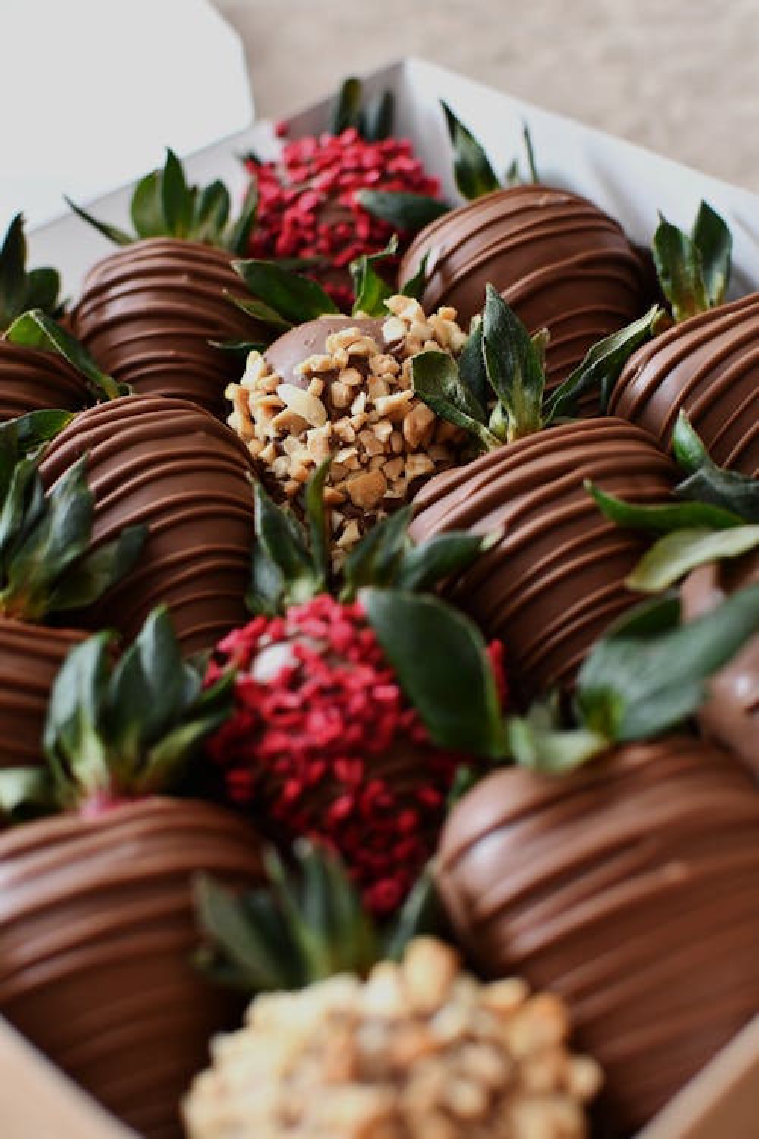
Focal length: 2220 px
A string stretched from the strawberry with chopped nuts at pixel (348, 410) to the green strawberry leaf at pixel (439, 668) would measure 7.4 cm.
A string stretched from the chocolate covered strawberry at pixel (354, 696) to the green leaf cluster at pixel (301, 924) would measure 3.5 cm.
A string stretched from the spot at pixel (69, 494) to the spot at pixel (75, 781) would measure 4.9 cm.
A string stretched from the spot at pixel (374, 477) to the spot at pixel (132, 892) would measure 9.1 cm.
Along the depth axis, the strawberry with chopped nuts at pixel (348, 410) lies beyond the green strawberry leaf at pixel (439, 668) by 6.3 cm.
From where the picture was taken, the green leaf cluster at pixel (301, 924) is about 25.6 cm away.
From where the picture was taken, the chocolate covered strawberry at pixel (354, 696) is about 28.1 cm away.
